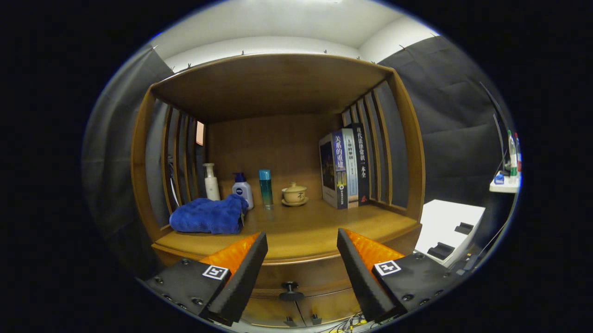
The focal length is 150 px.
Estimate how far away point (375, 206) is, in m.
0.38
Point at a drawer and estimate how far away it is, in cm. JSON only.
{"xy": [296, 277], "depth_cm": 18.9}
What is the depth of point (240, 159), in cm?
53.2
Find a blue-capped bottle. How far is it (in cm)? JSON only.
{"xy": [242, 188], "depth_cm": 46.2}
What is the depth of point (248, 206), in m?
0.47
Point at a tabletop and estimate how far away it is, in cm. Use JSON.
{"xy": [300, 231], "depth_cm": 29.3}
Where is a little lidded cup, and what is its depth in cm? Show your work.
Location: (294, 193)
Edge pixels: (281, 194), (305, 194)
Size in pixels = 305 - 281 = 24 px
Real size ≈ 7.9 cm
Depth = focal length × real size / size in pixels = 150 × 7.9 / 24 = 49.4 cm
